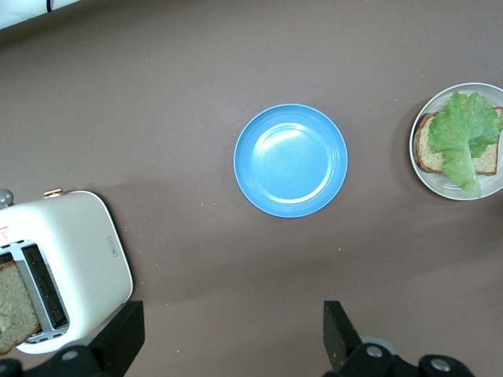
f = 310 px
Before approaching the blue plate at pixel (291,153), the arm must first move eight centimetres to the right and ten centimetres up.
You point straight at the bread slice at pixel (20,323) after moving thirty-one centimetres to the left and fourteen centimetres down.
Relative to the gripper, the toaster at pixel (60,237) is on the left.
